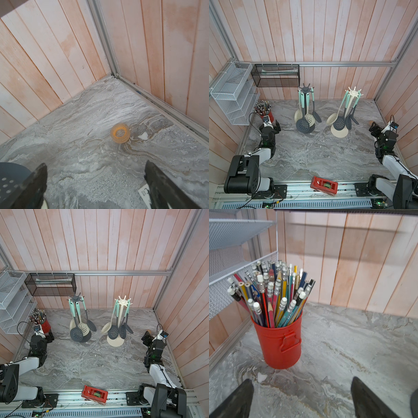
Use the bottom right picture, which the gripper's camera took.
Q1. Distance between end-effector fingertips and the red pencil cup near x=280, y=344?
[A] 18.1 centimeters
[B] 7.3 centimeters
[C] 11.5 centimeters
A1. C

